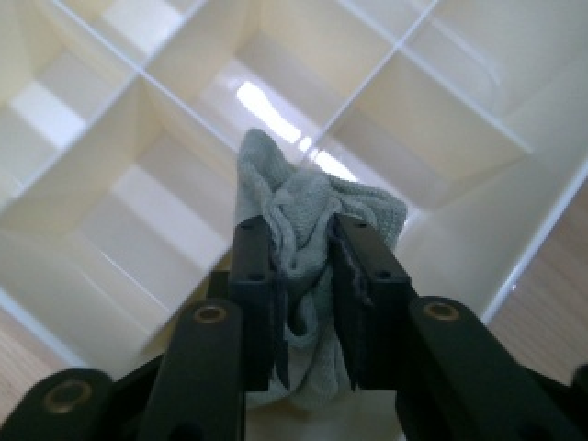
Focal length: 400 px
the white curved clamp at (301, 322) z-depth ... Not in frame
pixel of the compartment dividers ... (153, 83)
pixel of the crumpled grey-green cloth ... (300, 208)
